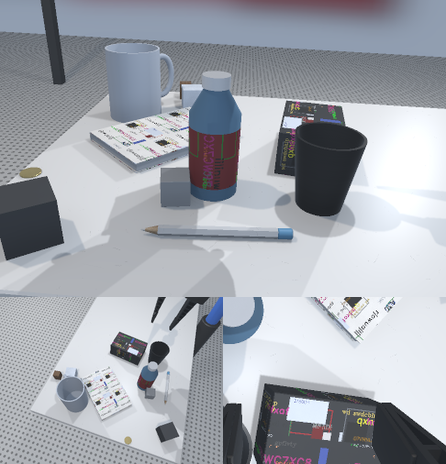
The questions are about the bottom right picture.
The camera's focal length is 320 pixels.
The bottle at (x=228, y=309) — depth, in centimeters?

20.7

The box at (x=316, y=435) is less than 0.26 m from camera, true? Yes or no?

no

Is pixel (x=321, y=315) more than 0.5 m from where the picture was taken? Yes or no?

no

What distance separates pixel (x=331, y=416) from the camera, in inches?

13.1

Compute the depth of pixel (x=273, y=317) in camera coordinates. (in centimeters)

35.4

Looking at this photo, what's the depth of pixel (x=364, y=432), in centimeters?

34.9

